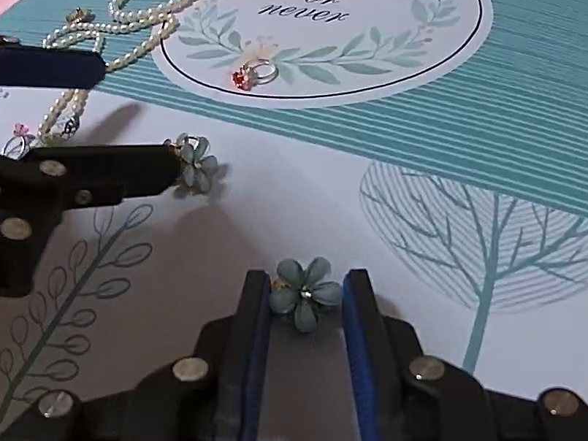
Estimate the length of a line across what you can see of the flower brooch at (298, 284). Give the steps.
Real span ~ 1.9 cm
Endpoints: (278, 264), (325, 311)
Apparent span = sqrt((325 - 278)**2 + (311 - 264)**2) = 66 px
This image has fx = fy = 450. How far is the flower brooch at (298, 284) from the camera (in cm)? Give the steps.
Distance = focal length * real span / apparent span = 450 * 1.9 / 66 = 13.0 cm
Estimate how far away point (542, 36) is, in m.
0.21
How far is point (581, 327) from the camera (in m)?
0.11
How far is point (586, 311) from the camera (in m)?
0.11
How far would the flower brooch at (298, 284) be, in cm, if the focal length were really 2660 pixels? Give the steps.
Distance = focal length * real span / apparent span = 2660 * 1.9 / 66 = 76.6 cm
